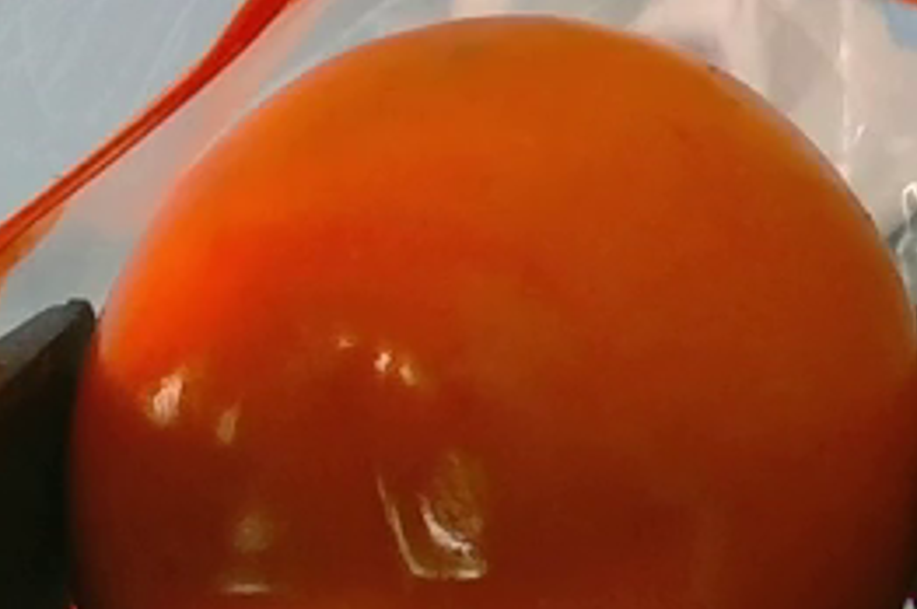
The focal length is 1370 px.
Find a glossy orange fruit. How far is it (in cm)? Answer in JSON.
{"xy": [505, 411], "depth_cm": 10.0}
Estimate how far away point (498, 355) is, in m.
0.101
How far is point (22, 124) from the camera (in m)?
0.721
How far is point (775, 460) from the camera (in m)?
0.104
